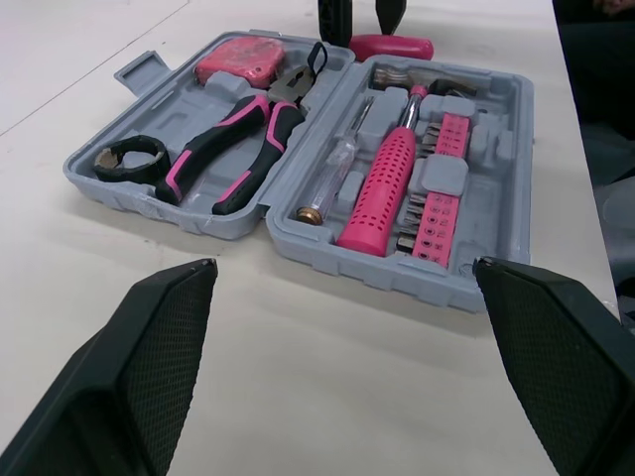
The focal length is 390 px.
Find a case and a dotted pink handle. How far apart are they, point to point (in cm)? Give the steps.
Case: at (175, 108), depth: about 27.2 cm
Dotted pink handle: at (367, 232), depth: about 18.3 cm
Gap in the image plane: about 15.2 cm
Depth gap = 27.2 - 18.3 = 8.9 cm
Distance = sqrt(gap in the image plane^2 + depth gap^2) = sqrt(15.2^2 + 8.9^2) = 17.6 cm
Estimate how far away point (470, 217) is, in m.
0.20
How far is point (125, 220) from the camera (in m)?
0.22
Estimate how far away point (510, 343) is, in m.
0.09
